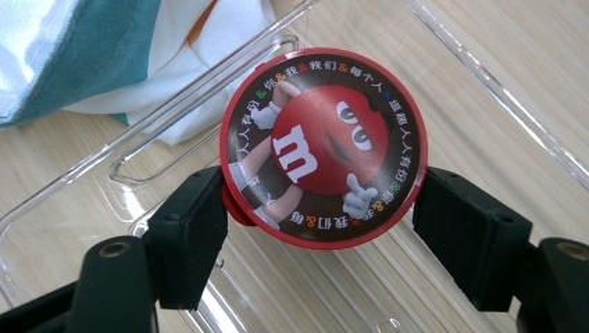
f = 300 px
**Question:** What's the distance from my viewpoint to pixel (x=31, y=118) (millimetres)? Tell me briefly.
**Answer:** About 107 mm.

**Question:** What's the depth of pixel (x=266, y=283) in this frame (millimetres)? Tell me briefly.
**Answer:** It's about 160 mm away.

**Question:** Less than 50 mm between the lens and the round red candy tin near (x=322, y=146)? Reply YES or NO.
**Answer:** NO

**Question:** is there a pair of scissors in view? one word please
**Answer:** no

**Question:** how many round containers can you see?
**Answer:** just one

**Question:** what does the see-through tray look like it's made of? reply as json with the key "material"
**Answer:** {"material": "plastic"}

**Question:** ok so pixel (x=332, y=275) and pixel (x=427, y=67), which one is further away from the camera in this shot
Tell me briefly.
**Answer:** Pixel (x=427, y=67) lies farther out.

